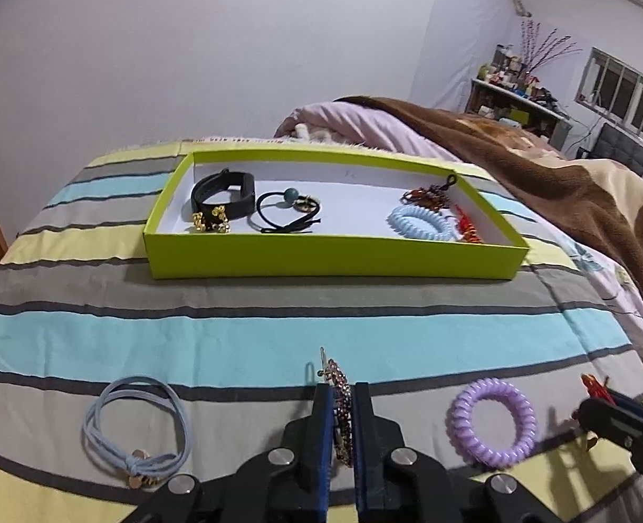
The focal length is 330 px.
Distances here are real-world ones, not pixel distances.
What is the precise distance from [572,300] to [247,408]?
0.28 meters

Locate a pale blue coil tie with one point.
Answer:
[421,222]

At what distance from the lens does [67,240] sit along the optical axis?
213mm

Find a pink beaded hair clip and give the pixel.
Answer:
(339, 407)

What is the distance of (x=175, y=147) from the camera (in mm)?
378

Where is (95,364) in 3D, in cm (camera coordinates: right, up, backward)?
(-12.1, -4.9, -13.5)

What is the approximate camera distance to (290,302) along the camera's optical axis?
0.19m

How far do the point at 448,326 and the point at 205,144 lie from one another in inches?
14.14

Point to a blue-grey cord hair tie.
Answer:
[136, 428]

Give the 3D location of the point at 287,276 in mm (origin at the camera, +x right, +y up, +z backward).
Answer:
(-21, -10, -205)

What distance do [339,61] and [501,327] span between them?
1508mm

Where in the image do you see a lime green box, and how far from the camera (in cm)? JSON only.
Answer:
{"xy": [334, 262], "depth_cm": 20.1}

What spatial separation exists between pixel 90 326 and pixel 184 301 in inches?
2.45

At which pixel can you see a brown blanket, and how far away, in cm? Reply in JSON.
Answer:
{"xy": [608, 220], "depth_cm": 49.8}

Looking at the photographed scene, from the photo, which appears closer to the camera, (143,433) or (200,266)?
(143,433)

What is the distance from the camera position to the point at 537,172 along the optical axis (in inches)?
23.00

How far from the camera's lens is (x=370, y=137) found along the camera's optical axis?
2.001 feet

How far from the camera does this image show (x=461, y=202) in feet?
1.04

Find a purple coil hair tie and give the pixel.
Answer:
[492,428]

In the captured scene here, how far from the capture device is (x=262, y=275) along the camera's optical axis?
0.20m

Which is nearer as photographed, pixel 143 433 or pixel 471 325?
pixel 143 433

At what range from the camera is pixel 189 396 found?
5.23 inches

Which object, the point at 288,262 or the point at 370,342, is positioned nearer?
the point at 370,342
